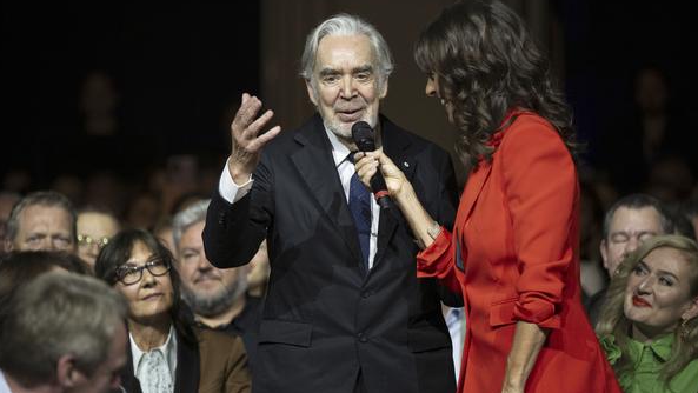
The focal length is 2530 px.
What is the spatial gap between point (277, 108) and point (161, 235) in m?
1.53

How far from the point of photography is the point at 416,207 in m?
6.42

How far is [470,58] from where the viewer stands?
19.9 ft

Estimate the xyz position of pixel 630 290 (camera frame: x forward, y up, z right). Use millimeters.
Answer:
(8309, -308, 925)

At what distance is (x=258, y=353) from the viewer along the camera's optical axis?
6.81 meters

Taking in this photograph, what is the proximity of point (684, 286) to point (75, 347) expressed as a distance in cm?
365

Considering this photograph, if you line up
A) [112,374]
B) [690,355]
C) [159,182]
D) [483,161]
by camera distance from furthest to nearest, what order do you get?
1. [159,182]
2. [690,355]
3. [483,161]
4. [112,374]

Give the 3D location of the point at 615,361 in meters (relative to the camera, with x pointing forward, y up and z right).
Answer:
(8.11, -0.53, 0.85)

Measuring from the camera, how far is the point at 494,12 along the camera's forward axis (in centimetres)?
614

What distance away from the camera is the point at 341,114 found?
677 centimetres

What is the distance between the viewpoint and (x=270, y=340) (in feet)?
21.8

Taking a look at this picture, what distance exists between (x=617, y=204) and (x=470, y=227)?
383 centimetres

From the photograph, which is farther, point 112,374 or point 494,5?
point 494,5

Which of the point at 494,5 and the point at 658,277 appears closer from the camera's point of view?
the point at 494,5

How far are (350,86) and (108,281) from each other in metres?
2.10

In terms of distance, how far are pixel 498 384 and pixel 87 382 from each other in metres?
1.31

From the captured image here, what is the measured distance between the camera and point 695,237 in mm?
9634

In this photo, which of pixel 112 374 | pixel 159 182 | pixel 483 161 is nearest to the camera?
pixel 112 374

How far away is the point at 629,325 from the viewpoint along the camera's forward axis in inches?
327

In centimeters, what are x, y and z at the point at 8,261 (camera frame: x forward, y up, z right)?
(731, -19, -98)

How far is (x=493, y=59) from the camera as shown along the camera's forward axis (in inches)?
238

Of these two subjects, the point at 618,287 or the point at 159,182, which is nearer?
the point at 618,287

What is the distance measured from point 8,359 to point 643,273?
12.1ft
